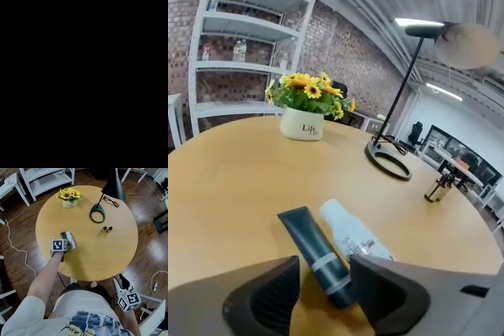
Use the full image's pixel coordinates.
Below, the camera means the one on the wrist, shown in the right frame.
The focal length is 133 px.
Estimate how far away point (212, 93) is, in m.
1.156
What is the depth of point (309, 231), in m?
0.132
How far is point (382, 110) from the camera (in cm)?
379.4
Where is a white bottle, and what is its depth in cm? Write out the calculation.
Location: (351, 230)
Edge pixels: (339, 251), (364, 225)
Apparent size = sqrt((364 - 339)^2 + (251 - 225)^2) = 36 px
Physical size: about 3.6 cm
Distance = focal length * physical size / apparent size = 133 * 3.6 / 36 = 13.3 cm
